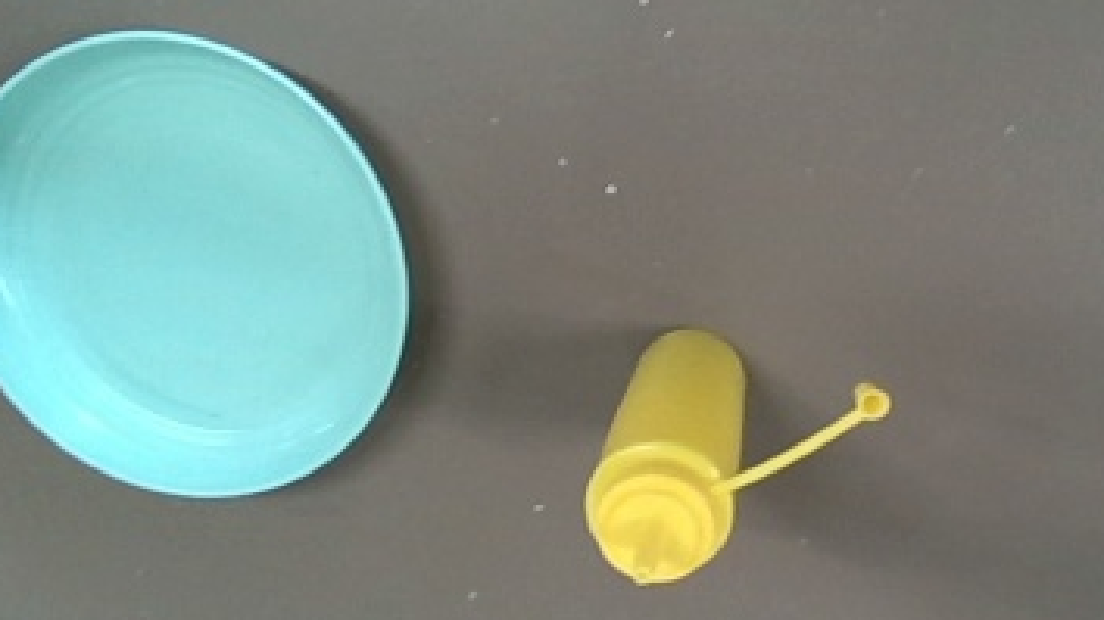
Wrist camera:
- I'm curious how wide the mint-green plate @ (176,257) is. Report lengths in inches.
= 7.8
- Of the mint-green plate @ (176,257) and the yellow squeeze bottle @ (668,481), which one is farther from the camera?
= mint-green plate
